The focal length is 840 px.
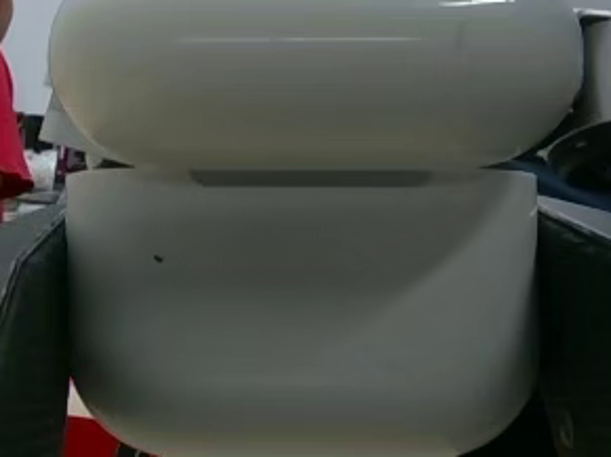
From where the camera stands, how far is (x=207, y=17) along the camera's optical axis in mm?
75

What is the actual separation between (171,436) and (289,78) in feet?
0.130

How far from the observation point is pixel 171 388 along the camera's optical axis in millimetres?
86

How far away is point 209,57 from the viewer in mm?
75

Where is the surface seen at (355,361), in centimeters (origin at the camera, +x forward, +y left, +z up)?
(8.7, -0.5, -1.3)

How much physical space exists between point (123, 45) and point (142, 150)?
1.1 centimetres

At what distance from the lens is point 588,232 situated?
0.086 metres

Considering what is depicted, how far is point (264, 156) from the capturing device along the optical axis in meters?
0.081

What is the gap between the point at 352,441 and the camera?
0.289 feet

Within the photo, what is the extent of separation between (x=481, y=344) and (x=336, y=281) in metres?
0.016

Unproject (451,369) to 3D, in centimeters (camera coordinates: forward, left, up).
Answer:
(8.7, -1.4, -1.4)

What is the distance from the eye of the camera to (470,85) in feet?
0.255

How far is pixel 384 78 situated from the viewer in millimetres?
77

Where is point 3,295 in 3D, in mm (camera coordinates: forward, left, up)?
(73, 27, -6)

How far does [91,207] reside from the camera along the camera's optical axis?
3.40 inches

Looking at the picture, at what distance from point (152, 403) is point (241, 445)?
1.0cm

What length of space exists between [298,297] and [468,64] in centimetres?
2.9
